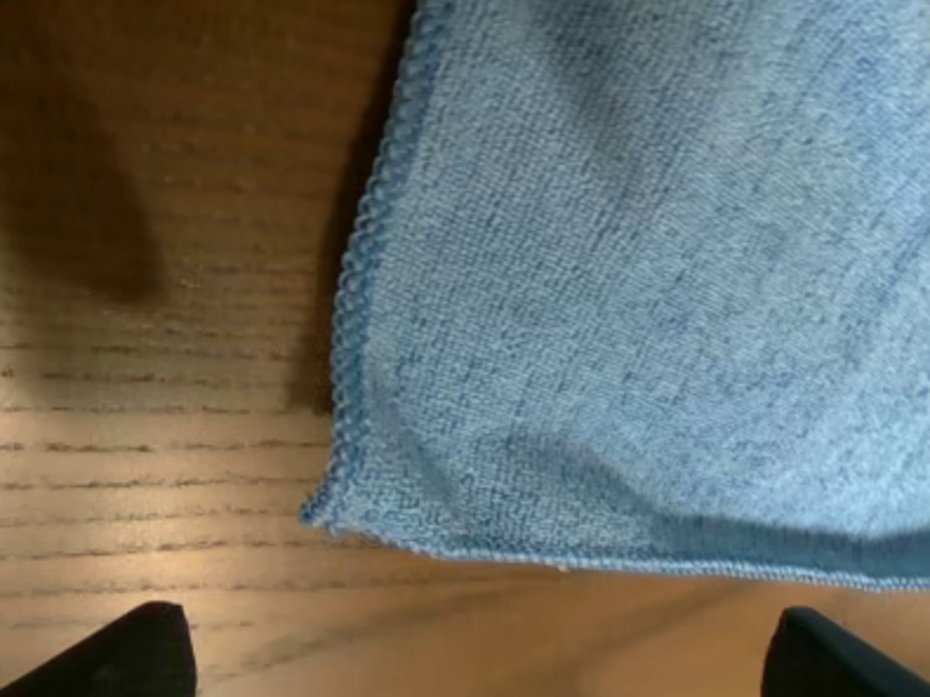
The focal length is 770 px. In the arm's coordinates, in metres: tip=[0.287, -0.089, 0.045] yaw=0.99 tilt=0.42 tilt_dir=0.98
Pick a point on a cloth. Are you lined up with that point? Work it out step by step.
Cloth: at (778, 304)
Going straight down, the gripper lands at: (355, 453)
Offset right in the picture ≈ 0.097 m
Offset up in the picture ≈ 0.012 m
Picture right, in the arm's axes = (cos(yaw), sin(yaw)) = (cos(0.99), sin(0.99)) = (0.549, 0.836)
Picture up, in the arm's axes = (-sin(yaw), cos(yaw)) = (-0.836, 0.549)
Move = offset right · picture right + offset up · picture up = 0.097 · (0.549, 0.836) + 0.012 · (-0.836, 0.549) = (0.043, 0.088) m
Target = tip + move = (0.287, -0.089) + (0.043, 0.088) = (0.330, -0.001) m
Length of the move = √(0.043² + 0.088²) = 0.098 m
Lined up (within 0.02 m)? 0.098 ≥ 0.02, so no
